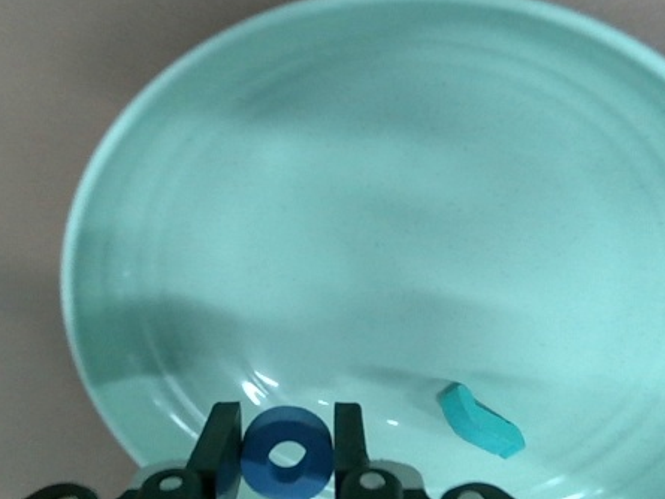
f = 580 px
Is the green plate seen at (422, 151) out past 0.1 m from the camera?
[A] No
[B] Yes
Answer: B
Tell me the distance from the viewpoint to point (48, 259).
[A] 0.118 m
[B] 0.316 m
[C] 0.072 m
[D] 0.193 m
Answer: D
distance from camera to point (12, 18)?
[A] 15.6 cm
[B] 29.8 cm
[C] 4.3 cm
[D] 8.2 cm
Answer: A
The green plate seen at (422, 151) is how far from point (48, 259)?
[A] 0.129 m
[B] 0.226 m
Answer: A
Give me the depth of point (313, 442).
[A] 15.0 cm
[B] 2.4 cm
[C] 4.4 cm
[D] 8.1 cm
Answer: A
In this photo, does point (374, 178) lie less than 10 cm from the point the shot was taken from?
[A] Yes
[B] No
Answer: B
